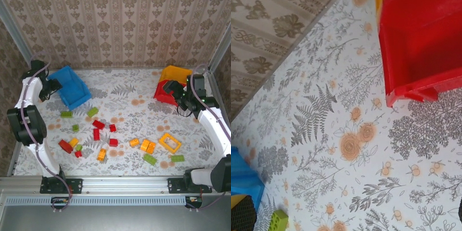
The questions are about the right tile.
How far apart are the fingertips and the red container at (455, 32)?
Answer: About 10.7 inches
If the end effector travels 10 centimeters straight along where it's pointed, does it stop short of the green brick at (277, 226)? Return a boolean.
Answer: True
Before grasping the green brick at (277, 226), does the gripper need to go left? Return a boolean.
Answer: True
